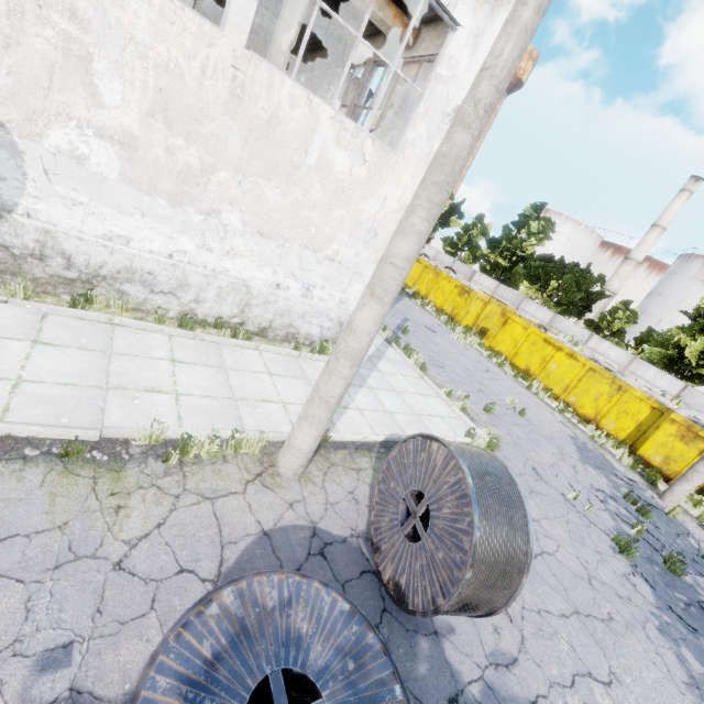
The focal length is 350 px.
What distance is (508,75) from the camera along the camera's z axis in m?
3.59

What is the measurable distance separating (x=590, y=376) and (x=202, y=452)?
18637 mm

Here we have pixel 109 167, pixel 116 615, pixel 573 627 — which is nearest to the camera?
pixel 116 615

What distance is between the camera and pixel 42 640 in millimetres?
2844

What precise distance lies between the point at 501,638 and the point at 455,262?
3329 cm

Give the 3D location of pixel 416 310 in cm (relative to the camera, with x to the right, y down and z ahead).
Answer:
(412, -264, 2255)

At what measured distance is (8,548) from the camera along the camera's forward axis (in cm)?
324

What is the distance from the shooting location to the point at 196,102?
6.14m

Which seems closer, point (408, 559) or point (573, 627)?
point (408, 559)

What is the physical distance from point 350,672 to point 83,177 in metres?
7.90

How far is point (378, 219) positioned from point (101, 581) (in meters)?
8.42

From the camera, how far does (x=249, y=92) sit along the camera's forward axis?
6.39m

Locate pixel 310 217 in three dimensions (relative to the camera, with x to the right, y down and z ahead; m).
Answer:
(-0.95, -3.11, 8.12)

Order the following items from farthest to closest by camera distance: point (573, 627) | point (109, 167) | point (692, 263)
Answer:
point (692, 263), point (109, 167), point (573, 627)

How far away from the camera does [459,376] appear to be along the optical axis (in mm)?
14375

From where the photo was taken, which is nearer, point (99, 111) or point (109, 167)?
point (99, 111)

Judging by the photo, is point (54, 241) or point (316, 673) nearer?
point (316, 673)

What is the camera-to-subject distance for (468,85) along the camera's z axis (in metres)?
8.04

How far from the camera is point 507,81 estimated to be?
3631 mm

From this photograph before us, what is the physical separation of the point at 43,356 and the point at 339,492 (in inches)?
198

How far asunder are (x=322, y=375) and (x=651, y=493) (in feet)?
47.7

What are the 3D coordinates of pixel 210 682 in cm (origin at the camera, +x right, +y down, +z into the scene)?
(-97, 226, 241)

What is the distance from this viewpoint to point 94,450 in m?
4.45
